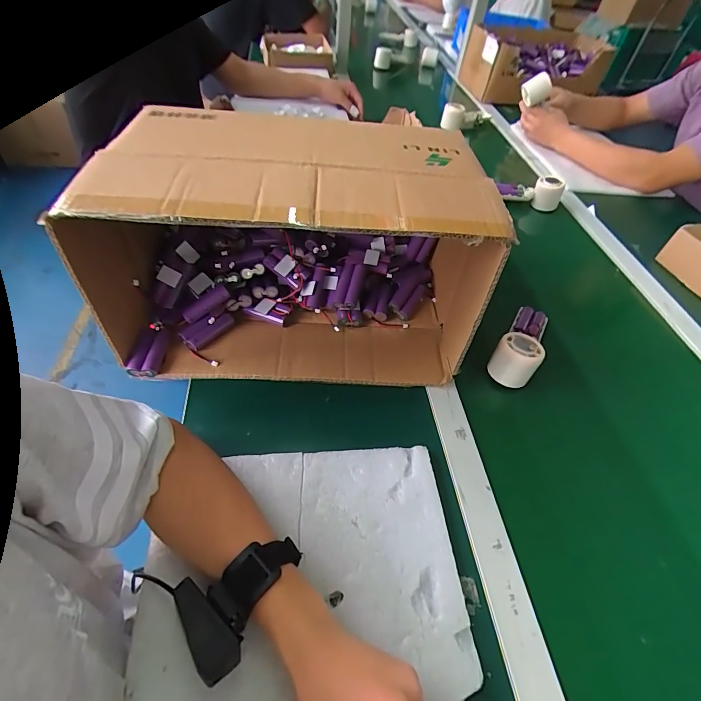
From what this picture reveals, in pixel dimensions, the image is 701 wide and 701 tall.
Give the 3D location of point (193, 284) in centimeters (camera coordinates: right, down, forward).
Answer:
(-21.4, -9.0, 53.1)

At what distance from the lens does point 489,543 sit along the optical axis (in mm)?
390

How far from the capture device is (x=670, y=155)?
0.881 metres

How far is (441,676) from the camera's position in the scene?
31.1 centimetres

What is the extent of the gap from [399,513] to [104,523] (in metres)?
0.256

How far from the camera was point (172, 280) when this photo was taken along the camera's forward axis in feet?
1.667

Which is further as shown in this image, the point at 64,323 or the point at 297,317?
the point at 64,323

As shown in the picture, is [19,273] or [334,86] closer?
[334,86]

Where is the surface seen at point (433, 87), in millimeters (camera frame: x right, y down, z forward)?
(334, -1055, 1563)

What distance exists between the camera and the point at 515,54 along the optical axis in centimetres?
116.4

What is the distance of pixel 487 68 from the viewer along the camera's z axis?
1.218 metres

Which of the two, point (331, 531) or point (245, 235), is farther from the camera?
point (245, 235)

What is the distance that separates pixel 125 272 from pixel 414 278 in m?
0.395

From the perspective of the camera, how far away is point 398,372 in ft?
1.818

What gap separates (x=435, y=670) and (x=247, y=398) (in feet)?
1.072

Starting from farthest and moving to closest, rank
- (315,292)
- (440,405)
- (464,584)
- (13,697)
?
(315,292) → (440,405) → (464,584) → (13,697)

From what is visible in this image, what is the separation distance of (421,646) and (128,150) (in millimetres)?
534

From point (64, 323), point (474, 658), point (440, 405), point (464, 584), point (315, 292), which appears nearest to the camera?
point (474, 658)

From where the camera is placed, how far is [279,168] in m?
0.388

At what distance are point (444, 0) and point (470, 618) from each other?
2.711 m

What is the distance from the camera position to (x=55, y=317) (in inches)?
56.68

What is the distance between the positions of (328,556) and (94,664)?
0.183m

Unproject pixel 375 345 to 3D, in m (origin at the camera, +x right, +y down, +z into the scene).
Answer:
(0.036, -0.008, 0.561)
